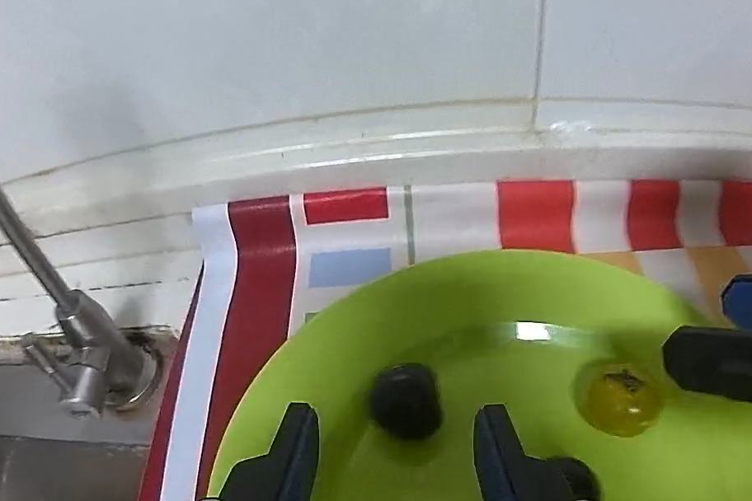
Question: Does the right half of the photo contain less or more of the tomato @ (618,408) than the left half?
Answer: more

Question: To shift a zoomed-in viewing window from the tap @ (81,381) over to the dark round fruit @ (404,402), would the window move right or left?
Answer: right

Question: To slide the tomato @ (618,408) toward the tap @ (81,381), which way should I push it, right or left, from the camera's view?
Answer: left

